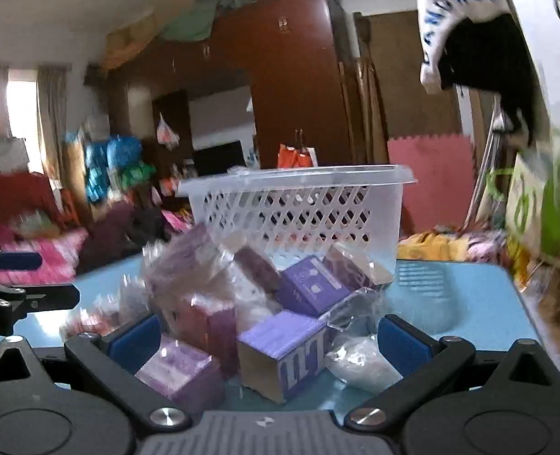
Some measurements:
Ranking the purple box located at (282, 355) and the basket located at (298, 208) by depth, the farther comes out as the basket.
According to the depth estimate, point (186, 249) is twenty-six centimetres from the camera.
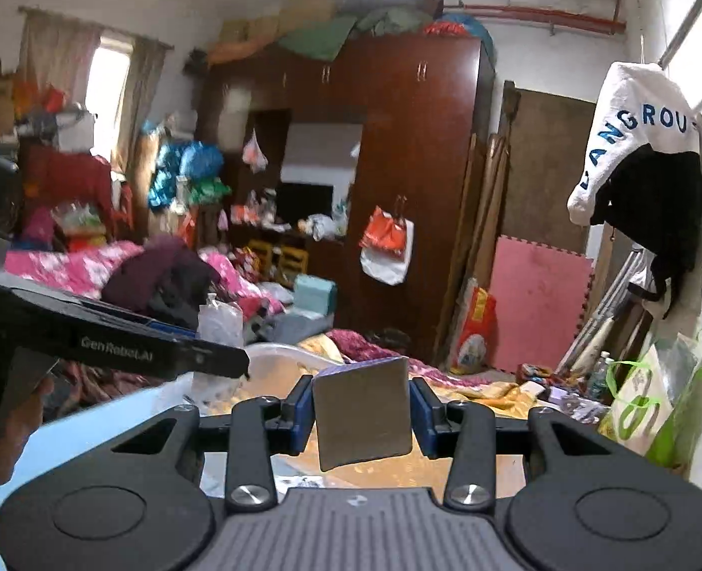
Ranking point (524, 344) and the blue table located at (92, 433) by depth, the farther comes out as point (524, 344).
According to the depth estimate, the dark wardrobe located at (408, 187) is two hundred thirty-eight centimetres from the camera.
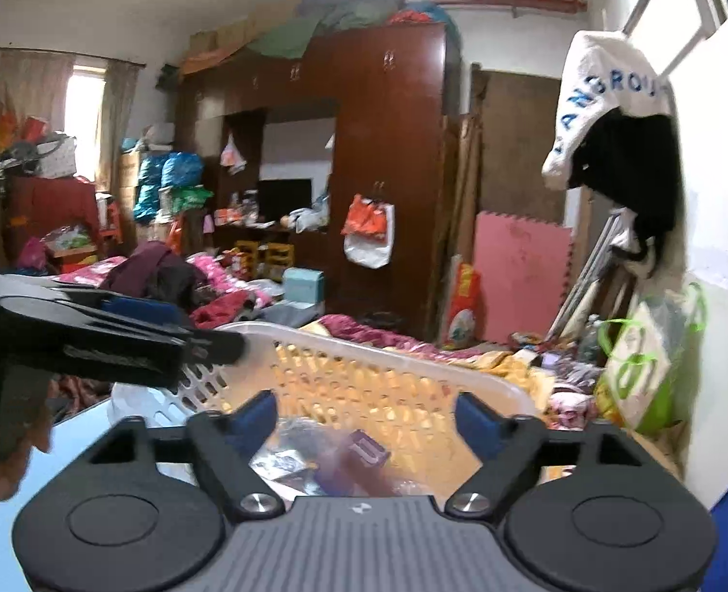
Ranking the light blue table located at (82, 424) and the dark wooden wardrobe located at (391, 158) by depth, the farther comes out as the dark wooden wardrobe.
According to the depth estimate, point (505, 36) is two hundred eighteen centimetres from the camera.
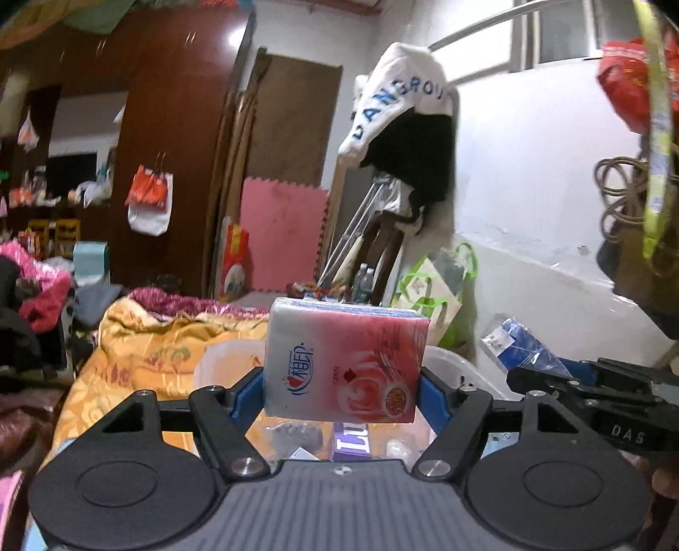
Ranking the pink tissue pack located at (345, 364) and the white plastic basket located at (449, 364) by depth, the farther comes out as the white plastic basket.
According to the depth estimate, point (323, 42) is two hundred twelve centimetres from the camera.
